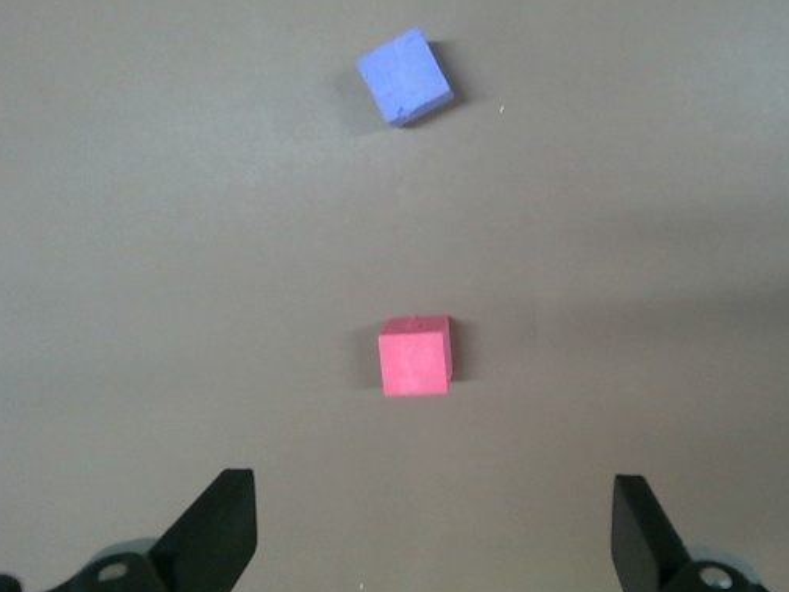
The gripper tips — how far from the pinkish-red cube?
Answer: 15.5 in.
